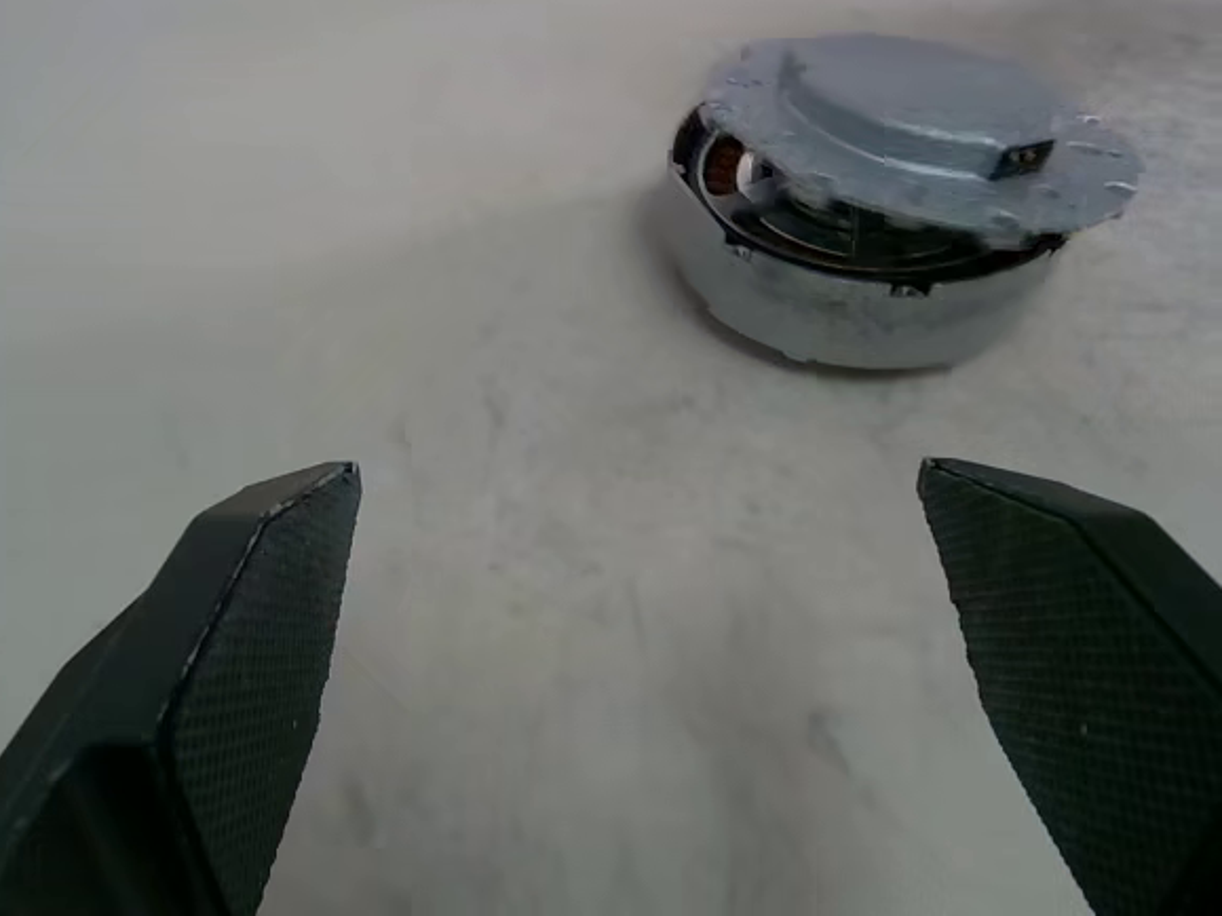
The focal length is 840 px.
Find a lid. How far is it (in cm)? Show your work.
Pixel: (925, 123)
Edges: (716, 71), (1133, 191)
Size in pixels = √((1133 - 716)² + (191 - 71)²) = 434 px
Real size ≈ 8.9 cm
Distance from the camera = focal length · real size / size in pixels = 840 · 8.9 / 434 = 17.2 cm
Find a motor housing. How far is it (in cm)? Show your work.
Pixel: (832, 307)
Edges: (669, 152), (1060, 250)
Size in pixels = √((1060 - 669)² + (250 - 152)²) = 403 px
Real size ≈ 8.4 cm
Distance from the camera = focal length · real size / size in pixels = 840 · 8.4 / 403 = 17.5 cm
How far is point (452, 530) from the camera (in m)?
0.166
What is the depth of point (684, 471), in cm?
17.2
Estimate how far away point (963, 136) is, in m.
0.161
